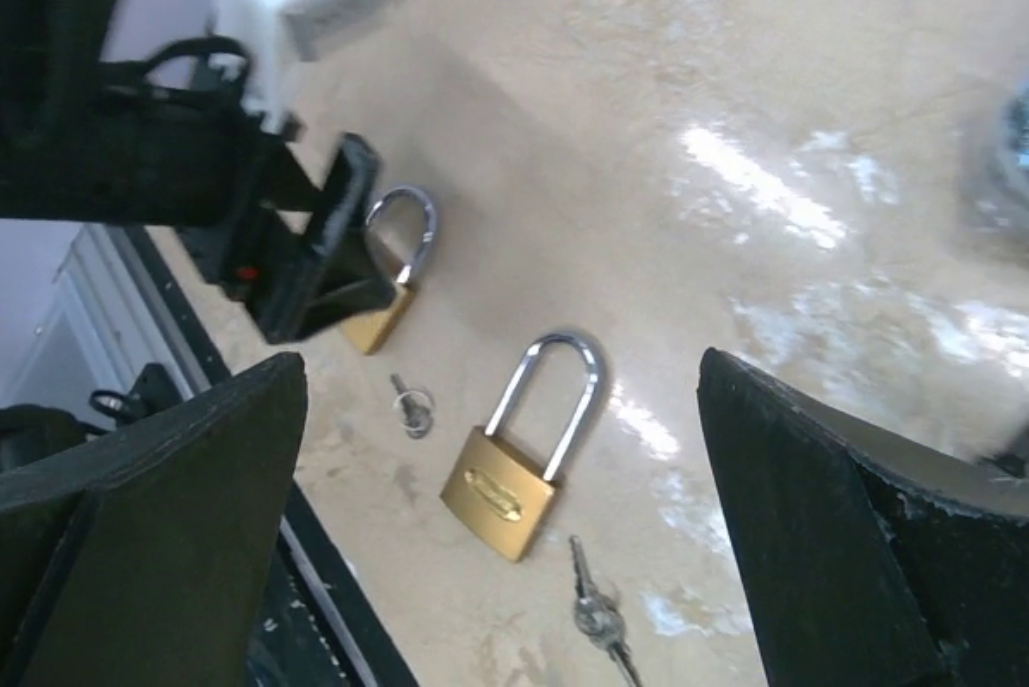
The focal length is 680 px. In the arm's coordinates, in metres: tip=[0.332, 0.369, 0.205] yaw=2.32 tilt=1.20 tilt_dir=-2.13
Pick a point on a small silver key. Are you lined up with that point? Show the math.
Small silver key: at (597, 617)
Where the gripper would land if lowered vertically: (731, 409)
Error right in the image ~ -0.070 m
Error up in the image ~ -0.095 m
Image right, in the arm's axes = (cos(yaw), sin(yaw)) = (cos(2.32), sin(2.32)) = (-0.681, 0.732)
Image up, in the arm's axes = (-sin(yaw), cos(yaw)) = (-0.732, -0.681)
Move = error right * image right + error up * image up = -0.070 * (-0.681, 0.732) + (-0.095) * (-0.732, -0.681) = (0.117, 0.013) m
Target = tip + move = (0.332, 0.369) + (0.117, 0.013) = (0.449, 0.382) m
Length of the move = sqrt(0.117**2 + 0.013**2) = 0.118 m
Lined up (within 0.02 m)? 0.118 >= 0.02, so no
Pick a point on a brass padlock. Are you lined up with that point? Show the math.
Brass padlock: at (498, 489)
Where the gripper would land if lowered vertically: (731, 409)
Error right in the image ~ -0.115 m
Error up in the image ~ -0.037 m
Image right, in the arm's axes = (cos(yaw), sin(yaw)) = (cos(2.32), sin(2.32)) = (-0.681, 0.732)
Image up, in the arm's axes = (-sin(yaw), cos(yaw)) = (-0.732, -0.681)
Move = error right * image right + error up * image up = -0.115 * (-0.681, 0.732) + (-0.037) * (-0.732, -0.681) = (0.105, -0.059) m
Target = tip + move = (0.332, 0.369) + (0.105, -0.059) = (0.437, 0.310) m
Length of the move = sqrt(0.105**2 + (-0.059)**2) = 0.120 m
Lined up (within 0.02 m)? 0.120 >= 0.02, so no
